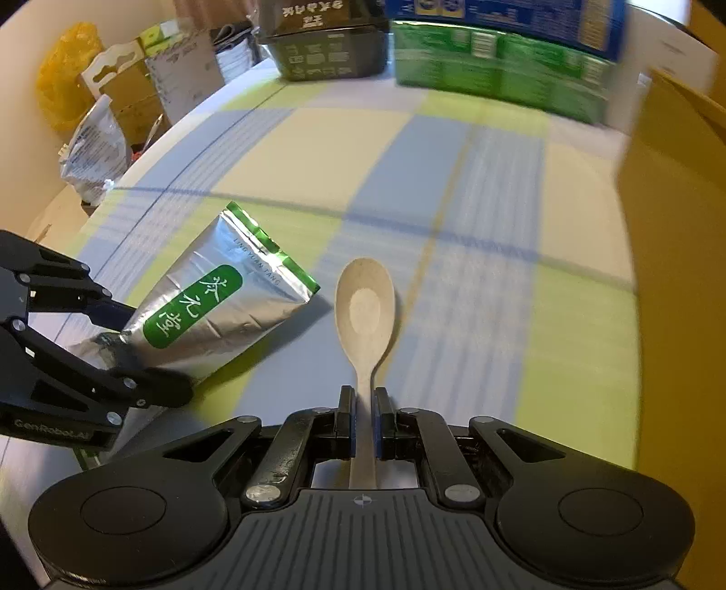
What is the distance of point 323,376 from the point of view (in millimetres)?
186

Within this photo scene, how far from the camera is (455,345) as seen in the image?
0.615ft

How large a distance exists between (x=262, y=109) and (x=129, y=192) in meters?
0.203

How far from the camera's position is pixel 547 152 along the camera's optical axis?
0.275 meters

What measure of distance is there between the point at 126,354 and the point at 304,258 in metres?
0.135

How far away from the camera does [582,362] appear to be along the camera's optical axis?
170 mm

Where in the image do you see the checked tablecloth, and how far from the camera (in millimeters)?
(477, 227), 232 millimeters

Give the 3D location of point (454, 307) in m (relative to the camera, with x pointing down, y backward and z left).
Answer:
(-0.004, -0.200, -0.057)

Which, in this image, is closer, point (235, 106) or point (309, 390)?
point (309, 390)

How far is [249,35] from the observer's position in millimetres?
1046

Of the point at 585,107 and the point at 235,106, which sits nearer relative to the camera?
the point at 585,107

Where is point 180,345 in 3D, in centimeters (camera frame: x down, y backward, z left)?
(1.7, -16.8, 10.0)

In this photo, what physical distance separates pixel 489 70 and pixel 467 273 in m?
0.288

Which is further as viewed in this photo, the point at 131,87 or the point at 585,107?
the point at 131,87

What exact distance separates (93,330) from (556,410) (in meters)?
0.344

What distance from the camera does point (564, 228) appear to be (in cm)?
22.3

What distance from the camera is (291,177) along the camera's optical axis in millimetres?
287

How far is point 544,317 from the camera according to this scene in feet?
0.620
